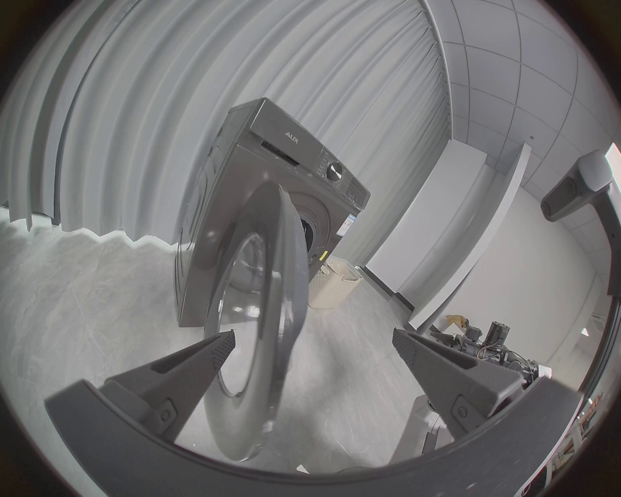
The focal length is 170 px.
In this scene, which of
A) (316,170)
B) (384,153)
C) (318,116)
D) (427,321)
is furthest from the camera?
(427,321)

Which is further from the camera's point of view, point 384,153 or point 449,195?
point 449,195

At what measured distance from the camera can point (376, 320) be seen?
61.99 inches

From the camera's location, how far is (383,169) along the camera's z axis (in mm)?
1548

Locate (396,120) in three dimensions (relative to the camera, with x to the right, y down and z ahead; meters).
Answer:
(0.811, -1.186, 1.217)

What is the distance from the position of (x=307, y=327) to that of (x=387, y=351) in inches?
31.05

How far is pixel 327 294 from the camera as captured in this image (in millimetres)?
1175

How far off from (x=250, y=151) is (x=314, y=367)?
96.0 centimetres

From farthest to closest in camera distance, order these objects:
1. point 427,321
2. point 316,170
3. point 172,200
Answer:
1. point 427,321
2. point 172,200
3. point 316,170

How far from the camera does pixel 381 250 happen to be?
2754mm

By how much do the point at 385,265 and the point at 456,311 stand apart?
4.506 ft

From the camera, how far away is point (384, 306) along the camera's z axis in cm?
202.2

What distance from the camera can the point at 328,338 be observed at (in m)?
1.020

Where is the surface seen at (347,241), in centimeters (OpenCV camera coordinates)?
(46.0, -8.1, 201.0)

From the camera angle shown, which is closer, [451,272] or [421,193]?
[451,272]

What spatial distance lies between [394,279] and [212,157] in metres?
2.900

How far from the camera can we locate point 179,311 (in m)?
0.506

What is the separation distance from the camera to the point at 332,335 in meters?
1.061

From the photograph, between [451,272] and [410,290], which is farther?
[410,290]

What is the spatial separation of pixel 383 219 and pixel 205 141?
2197mm

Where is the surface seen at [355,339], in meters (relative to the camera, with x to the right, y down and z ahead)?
(0.351, 0.690, 1.152)

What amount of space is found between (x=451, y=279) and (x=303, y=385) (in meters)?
1.862

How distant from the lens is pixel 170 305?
59.4 centimetres
